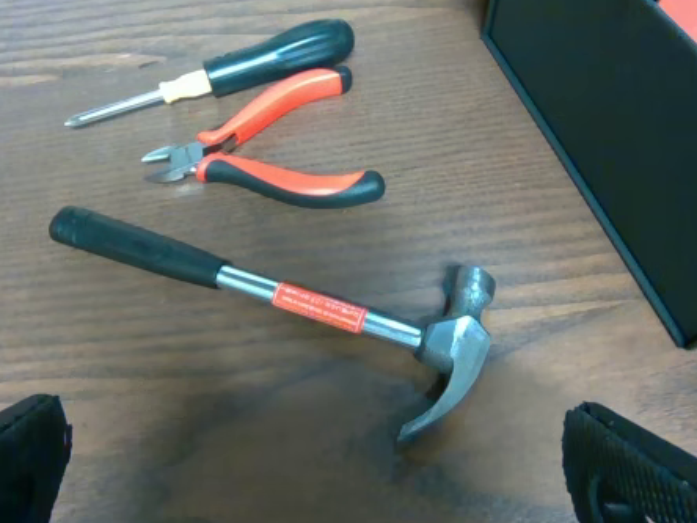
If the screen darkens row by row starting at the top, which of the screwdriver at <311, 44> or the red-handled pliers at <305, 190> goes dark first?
the screwdriver
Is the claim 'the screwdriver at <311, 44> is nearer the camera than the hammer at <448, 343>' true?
no
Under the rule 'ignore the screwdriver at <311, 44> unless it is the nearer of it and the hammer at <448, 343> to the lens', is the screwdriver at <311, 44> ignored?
yes
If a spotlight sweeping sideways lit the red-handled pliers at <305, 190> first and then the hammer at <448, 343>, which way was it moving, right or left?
right
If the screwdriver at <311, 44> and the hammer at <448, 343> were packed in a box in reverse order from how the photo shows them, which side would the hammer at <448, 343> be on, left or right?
left
